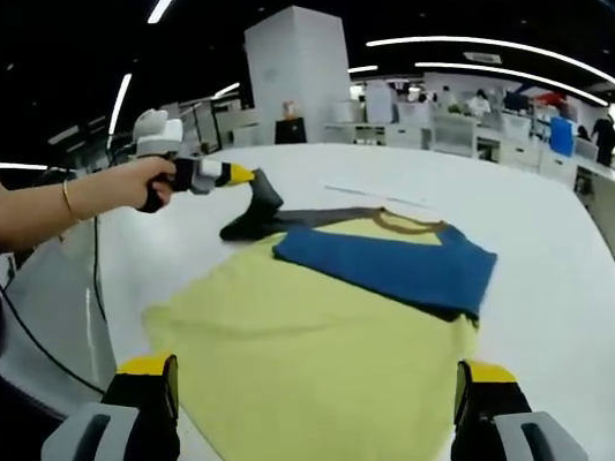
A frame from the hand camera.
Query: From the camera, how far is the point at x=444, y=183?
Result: The camera is 56.1cm from the point at x=444, y=183.
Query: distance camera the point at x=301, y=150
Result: Maybe 120.8cm.
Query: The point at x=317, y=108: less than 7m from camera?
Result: Yes
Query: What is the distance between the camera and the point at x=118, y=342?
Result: Around 22.9cm.
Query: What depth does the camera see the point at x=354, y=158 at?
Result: Estimated at 89.1cm.
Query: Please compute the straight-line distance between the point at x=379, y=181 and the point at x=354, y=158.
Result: Close to 31.2cm.
